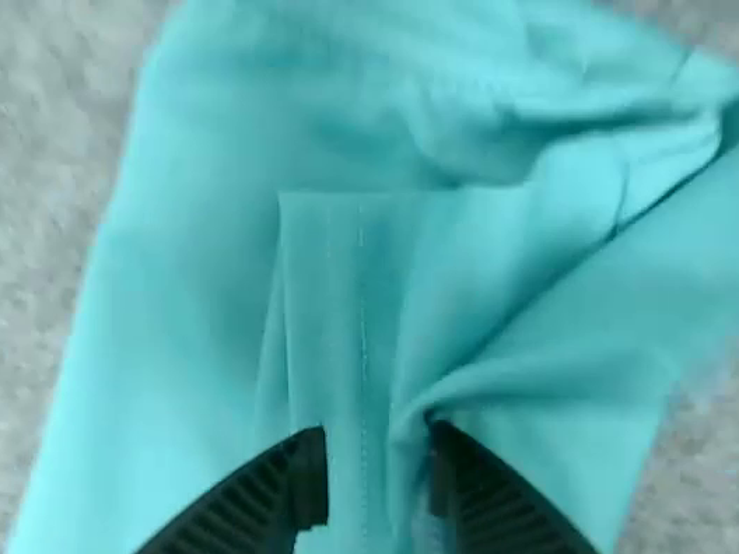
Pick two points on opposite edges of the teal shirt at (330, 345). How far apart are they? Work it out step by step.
True span ~ 13.4 cm
Opposite edges: (86, 274), (652, 439)
Span in pixels = sqrt((652 - 86)**2 + (439 - 274)**2) = 590 px
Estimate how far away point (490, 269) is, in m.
0.13
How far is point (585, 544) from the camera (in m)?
0.09
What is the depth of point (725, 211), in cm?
12.3
